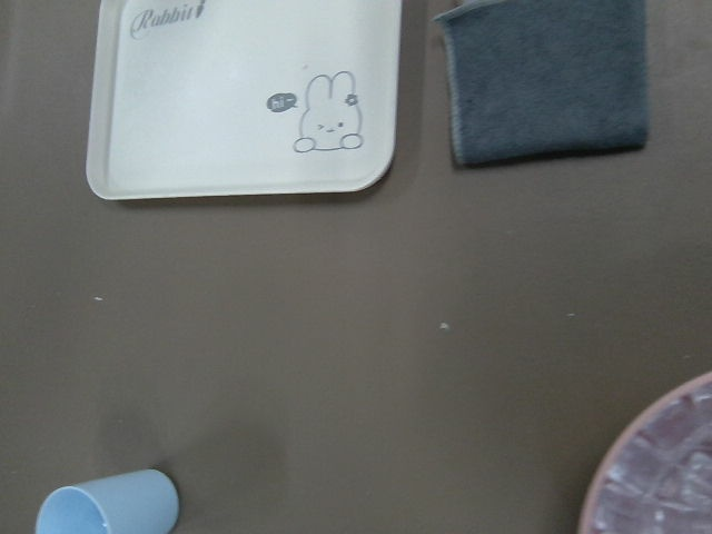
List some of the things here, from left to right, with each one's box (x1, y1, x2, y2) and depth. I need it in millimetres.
1. light blue cup: [36, 469, 179, 534], 401 mm
2. white rectangular tray: [87, 0, 402, 199], 466 mm
3. dark gray cloth: [436, 0, 647, 165], 348 mm
4. pink round bowl: [578, 373, 712, 534], 257 mm

